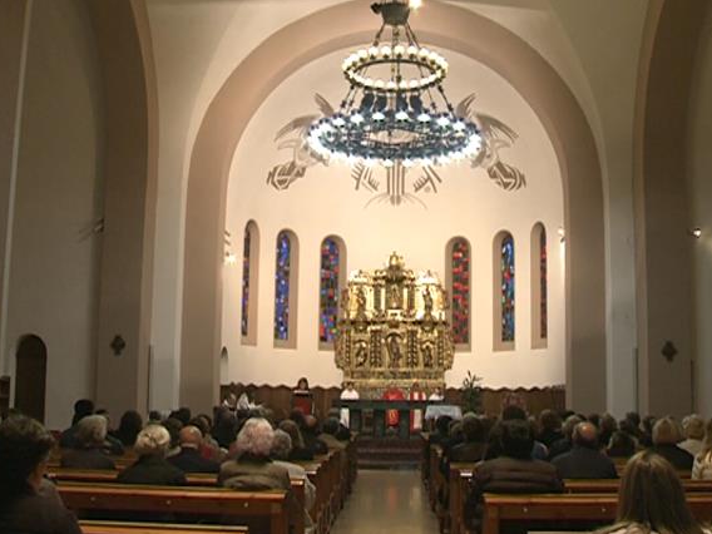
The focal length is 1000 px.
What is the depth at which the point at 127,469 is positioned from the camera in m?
5.50

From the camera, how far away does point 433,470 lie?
11767 millimetres

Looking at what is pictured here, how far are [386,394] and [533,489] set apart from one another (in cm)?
1514

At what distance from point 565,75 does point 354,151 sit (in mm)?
3921

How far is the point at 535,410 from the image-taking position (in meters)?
19.6

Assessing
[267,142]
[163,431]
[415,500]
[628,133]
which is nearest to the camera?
[163,431]

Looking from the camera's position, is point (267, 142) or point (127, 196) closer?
point (127, 196)

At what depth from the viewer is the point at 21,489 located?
10.2ft

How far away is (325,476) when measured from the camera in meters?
8.61

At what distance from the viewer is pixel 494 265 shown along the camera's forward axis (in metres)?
22.2

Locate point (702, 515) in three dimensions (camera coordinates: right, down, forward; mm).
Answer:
(1648, 1183, 4742)

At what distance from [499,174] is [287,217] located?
15.5 feet

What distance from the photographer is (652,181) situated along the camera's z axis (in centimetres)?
1332

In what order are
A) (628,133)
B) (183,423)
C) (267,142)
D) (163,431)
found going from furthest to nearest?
(267,142) → (628,133) → (183,423) → (163,431)

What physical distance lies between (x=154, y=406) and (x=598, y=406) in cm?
652

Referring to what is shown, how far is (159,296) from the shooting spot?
14407mm

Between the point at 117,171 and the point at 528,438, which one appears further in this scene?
the point at 117,171

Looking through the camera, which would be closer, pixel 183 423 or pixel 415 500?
pixel 183 423

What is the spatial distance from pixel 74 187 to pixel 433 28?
630 centimetres

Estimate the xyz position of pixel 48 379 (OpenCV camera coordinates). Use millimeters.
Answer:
(-3874, 1413, 12670)

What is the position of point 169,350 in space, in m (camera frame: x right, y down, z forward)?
(-2.67, 1.20, 14.43)

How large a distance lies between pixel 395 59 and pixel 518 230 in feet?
28.6

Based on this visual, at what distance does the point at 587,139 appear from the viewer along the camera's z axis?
1552cm
